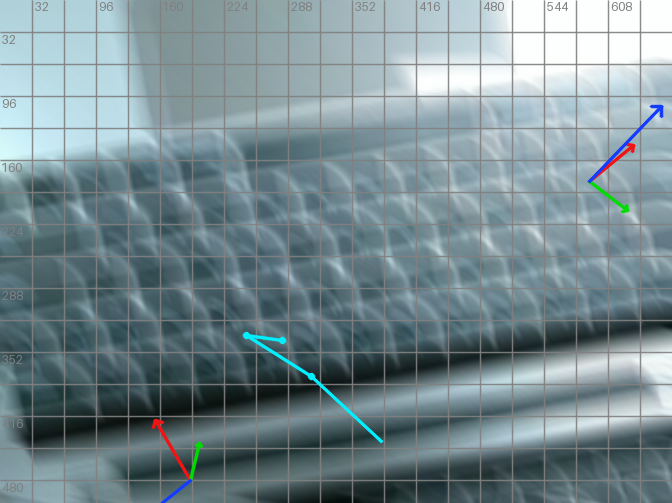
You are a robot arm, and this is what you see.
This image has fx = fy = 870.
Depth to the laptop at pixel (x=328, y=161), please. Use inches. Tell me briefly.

From where the picture was taken, the laptop at pixel (x=328, y=161) is about 12.9 in away.

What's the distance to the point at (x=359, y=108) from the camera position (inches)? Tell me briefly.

In this image, the depth of the point at (x=359, y=108) is roughly 12.8 in.

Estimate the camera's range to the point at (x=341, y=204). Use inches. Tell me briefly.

The depth of the point at (x=341, y=204) is 12.9 in.

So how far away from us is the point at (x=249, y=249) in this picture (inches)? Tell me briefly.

The point at (x=249, y=249) is at a depth of 13.0 in.

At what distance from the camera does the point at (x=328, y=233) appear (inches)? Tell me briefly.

Measured from the camera, the point at (x=328, y=233) is 12.9 in away.

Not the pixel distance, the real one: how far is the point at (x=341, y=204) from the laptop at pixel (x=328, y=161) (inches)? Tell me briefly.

Straight-line distance, the point at (x=341, y=204) to the laptop at pixel (x=328, y=161): 0.6 in.

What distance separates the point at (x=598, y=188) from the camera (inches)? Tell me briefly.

The range from the camera to the point at (x=598, y=188) is 12.7 in.

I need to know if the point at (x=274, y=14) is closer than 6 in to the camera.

Nope.

